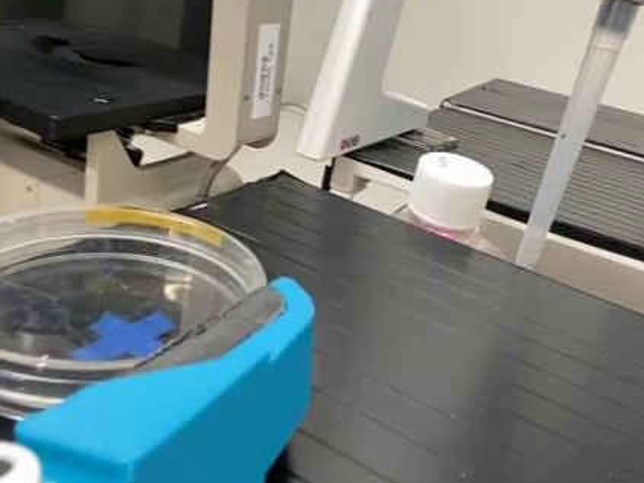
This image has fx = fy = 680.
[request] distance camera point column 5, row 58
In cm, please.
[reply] approximately 39.3 cm
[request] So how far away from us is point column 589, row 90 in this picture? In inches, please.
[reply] approximately 12.9 in
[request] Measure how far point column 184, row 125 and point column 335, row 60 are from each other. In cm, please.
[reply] approximately 9.1 cm
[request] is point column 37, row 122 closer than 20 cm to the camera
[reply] no
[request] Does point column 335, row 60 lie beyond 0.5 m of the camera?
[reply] no
